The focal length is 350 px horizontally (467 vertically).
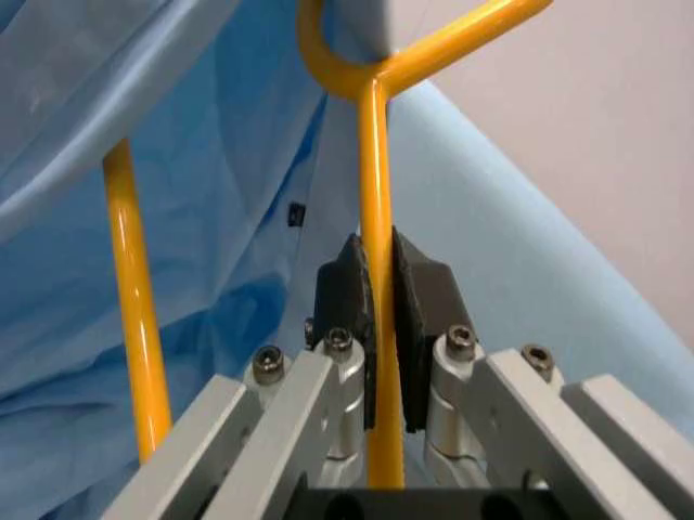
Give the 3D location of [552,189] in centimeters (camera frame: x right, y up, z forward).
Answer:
(36.7, 9.4, 61.9)

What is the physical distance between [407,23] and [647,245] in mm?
506

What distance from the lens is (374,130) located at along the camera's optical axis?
13.1cm

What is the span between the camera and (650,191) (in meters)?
0.562

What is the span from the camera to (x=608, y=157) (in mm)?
577

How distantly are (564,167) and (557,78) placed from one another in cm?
11.2

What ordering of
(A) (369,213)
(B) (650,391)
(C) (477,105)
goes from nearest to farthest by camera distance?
(A) (369,213), (B) (650,391), (C) (477,105)

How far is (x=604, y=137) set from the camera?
574mm

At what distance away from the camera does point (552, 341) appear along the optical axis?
508mm

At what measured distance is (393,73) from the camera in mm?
133

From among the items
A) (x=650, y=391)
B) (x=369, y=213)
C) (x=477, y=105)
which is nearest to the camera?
(x=369, y=213)

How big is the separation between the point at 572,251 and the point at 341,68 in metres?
0.505

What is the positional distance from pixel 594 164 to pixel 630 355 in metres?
0.246

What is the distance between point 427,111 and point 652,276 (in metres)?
0.429

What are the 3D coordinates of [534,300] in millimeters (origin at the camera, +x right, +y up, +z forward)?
(277, -44, 514)

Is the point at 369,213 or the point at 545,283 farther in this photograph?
the point at 545,283

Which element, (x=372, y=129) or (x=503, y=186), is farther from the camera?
(x=503, y=186)

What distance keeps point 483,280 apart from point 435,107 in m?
0.219

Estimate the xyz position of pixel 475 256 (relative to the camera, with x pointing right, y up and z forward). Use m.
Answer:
(0.200, 0.005, 0.538)

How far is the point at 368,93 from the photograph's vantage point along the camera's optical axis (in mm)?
132

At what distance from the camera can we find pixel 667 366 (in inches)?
18.65

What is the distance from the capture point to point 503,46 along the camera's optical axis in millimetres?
610

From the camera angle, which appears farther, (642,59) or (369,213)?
(642,59)
